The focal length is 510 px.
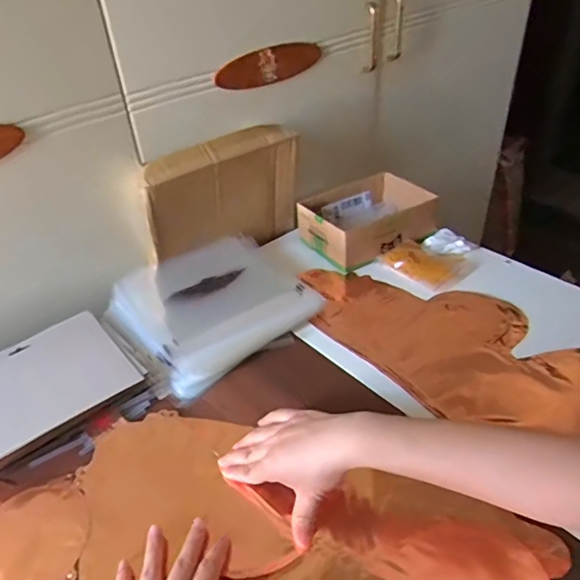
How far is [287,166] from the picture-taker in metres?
0.782

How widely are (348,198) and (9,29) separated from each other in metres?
0.592

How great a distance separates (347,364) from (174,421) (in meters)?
0.218

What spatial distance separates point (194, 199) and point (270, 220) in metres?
0.162

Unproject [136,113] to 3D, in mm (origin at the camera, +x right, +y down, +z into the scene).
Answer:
(-203, -231, 666)

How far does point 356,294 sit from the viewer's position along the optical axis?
2.422ft

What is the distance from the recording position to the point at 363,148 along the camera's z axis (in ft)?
3.460

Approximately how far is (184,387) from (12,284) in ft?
0.880

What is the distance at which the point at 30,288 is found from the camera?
65.8 cm

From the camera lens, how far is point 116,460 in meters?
0.509

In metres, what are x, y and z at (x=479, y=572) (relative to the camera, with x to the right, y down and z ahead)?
(0.159, 0.238, 0.422)

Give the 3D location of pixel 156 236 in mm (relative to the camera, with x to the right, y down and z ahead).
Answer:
(-190, -75, 713)

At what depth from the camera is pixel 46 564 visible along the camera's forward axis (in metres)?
0.441

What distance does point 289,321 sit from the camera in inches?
26.94

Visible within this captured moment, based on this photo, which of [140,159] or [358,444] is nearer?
[358,444]

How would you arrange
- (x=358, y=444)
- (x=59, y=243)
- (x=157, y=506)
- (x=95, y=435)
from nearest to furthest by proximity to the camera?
(x=358, y=444), (x=157, y=506), (x=95, y=435), (x=59, y=243)

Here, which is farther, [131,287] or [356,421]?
[131,287]

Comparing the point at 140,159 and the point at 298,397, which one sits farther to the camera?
the point at 140,159

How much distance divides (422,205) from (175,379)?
18.25 inches

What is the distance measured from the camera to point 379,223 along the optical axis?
77.6 cm

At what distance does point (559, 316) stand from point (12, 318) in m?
0.774

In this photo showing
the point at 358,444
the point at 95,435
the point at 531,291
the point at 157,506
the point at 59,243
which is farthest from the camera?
the point at 531,291

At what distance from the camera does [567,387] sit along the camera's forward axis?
1.914ft
